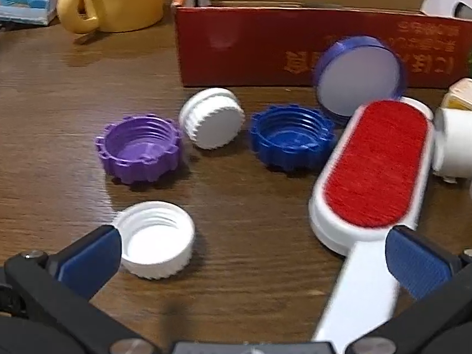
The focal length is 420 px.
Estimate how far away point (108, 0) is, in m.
0.43
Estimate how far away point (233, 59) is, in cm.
33.3
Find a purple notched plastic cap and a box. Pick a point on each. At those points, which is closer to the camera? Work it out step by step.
Purple notched plastic cap: pixel (128, 148), depth: about 26.6 cm
Box: pixel (254, 21), depth: about 31.3 cm
Compare the depths: 26.6 < 31.3
Closer to the camera: purple notched plastic cap
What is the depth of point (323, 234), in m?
0.20
